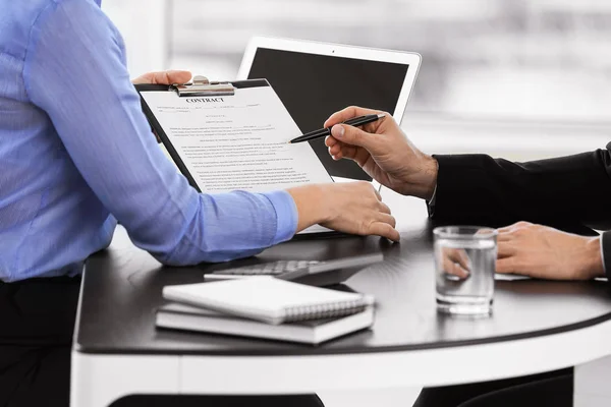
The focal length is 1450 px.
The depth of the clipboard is 1.99 m.
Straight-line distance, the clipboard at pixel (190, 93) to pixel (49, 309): 0.41 m.
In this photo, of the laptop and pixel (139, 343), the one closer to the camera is pixel (139, 343).
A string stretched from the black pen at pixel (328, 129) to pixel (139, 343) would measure 0.63 m.
